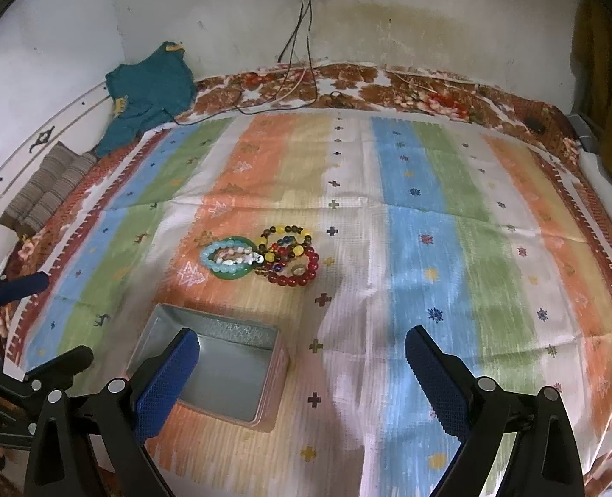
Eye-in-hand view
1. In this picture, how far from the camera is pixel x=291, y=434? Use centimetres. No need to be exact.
20
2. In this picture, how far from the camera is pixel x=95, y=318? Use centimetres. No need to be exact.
29
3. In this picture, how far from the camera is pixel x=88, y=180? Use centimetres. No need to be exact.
59
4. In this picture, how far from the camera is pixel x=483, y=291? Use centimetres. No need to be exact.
29
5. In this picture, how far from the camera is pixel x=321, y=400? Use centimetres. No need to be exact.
22
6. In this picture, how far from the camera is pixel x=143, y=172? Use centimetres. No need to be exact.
55
